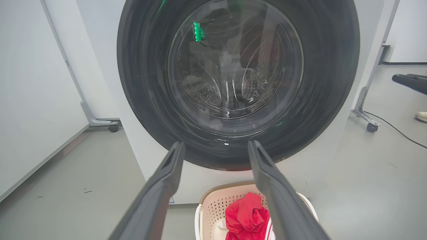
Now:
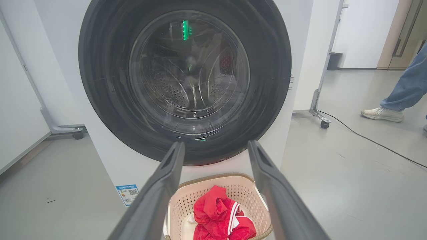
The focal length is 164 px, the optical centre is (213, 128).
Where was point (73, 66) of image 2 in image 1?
[111, 62]
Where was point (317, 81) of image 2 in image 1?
[366, 77]
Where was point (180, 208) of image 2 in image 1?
[211, 212]
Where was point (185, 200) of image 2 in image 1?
[217, 204]
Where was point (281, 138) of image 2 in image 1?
[330, 144]
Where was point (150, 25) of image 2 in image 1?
[190, 15]
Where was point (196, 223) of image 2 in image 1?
[227, 230]
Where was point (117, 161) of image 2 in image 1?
[150, 159]
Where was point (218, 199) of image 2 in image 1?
[254, 209]
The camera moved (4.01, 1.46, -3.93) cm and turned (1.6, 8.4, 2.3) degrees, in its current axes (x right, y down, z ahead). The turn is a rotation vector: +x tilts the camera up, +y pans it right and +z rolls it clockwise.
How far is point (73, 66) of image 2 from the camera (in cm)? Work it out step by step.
Same point in image 1: (111, 62)
Lens distortion: too large to triangulate
Depth by eye: about 36.1 cm
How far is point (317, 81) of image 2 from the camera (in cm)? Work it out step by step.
Same point in image 1: (366, 77)
Lens distortion: too large to triangulate
Depth by eye: about 112.4 cm
